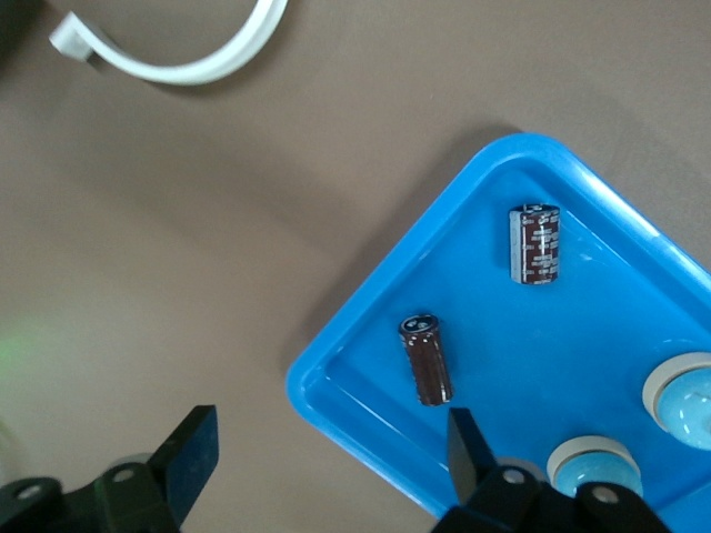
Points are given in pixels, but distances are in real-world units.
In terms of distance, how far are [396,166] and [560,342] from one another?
0.17m

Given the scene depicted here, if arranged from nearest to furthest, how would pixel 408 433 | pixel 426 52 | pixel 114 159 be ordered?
pixel 426 52 → pixel 114 159 → pixel 408 433

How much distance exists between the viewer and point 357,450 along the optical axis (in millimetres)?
335

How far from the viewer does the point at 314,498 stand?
1.332 feet

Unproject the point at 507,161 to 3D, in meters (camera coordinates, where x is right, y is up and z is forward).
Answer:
(0.086, 0.063, 0.248)

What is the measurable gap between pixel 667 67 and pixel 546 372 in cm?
21.0

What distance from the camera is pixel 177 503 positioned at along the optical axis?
11.9 cm

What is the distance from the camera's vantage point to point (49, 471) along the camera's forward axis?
1.503 ft

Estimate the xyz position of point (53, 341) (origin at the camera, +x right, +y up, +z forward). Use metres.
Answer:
(-0.281, -0.065, 0.393)

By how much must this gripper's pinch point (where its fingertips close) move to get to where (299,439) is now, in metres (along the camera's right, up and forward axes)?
(-0.043, -0.088, 0.220)

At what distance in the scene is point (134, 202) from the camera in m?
0.33

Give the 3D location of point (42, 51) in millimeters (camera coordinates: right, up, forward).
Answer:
(-224, 155, 303)

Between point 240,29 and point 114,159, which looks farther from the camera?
point 114,159

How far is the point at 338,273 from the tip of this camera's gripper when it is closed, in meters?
0.17

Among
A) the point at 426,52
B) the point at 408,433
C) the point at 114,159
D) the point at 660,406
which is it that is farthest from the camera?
the point at 408,433

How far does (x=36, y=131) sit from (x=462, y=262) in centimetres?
33.4

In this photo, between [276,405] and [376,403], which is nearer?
[376,403]

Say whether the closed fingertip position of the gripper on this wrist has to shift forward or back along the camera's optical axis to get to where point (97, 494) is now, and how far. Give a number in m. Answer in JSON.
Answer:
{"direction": "back", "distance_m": 0.064}

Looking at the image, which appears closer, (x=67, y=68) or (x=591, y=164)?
(x=591, y=164)

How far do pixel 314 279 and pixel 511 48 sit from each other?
20.1 cm

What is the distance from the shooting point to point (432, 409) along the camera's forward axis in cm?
34.7

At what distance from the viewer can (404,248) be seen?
10.84 inches

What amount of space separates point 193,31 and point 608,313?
33.9 cm

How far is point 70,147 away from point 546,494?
37.5cm

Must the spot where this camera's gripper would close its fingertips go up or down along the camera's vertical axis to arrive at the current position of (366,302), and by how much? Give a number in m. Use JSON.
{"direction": "up", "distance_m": 0.041}

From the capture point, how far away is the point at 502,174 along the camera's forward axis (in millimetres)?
274

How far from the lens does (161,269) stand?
0.35 meters
